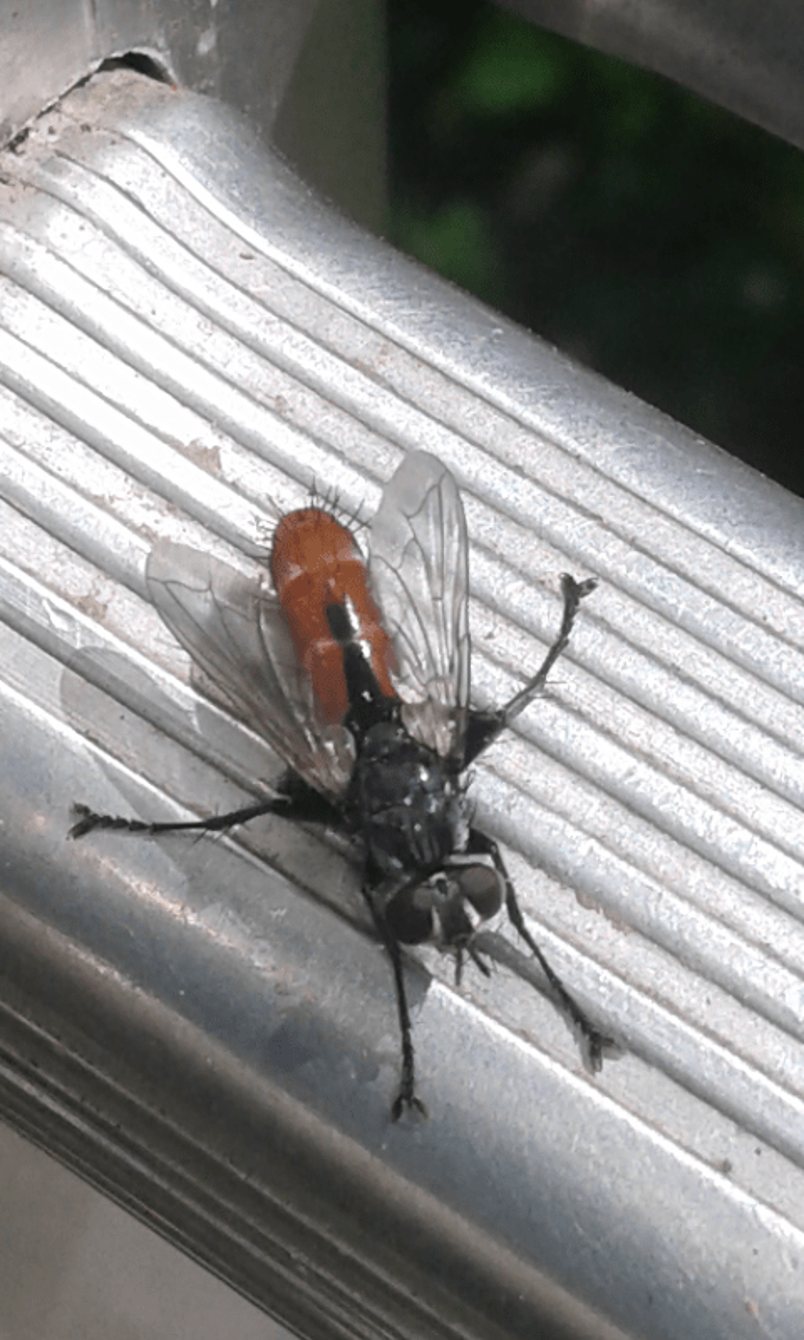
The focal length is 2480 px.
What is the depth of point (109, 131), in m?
0.064
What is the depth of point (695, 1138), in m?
0.055
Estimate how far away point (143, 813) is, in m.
0.057
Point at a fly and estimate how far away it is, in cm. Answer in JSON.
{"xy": [367, 714], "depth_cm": 6.0}
